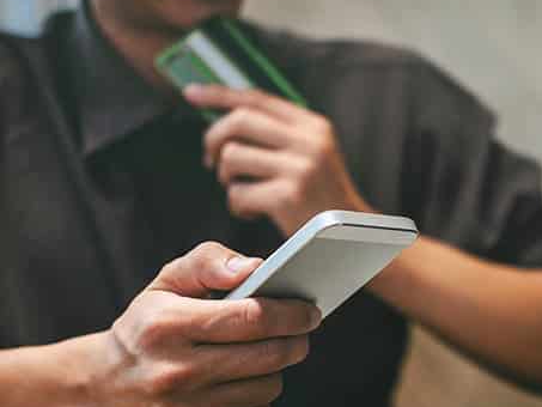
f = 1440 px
What's the front-to-back distance from the green credit card at (223, 62) to the point at (323, 48), relative to the camera?
Options: 0.07m | 0.15m
0.15m
Please report the distance between the lens and the point at (379, 228).
Options: 0.87m | 0.48m
0.48m
What's the depth of the point at (516, 73) in this frame?
Options: 0.97m | 0.58m
0.97m
From this vantage point, how far off is the point at (54, 110)?
Options: 0.48m | 2.29m | 1.36m | 0.81m
0.81m
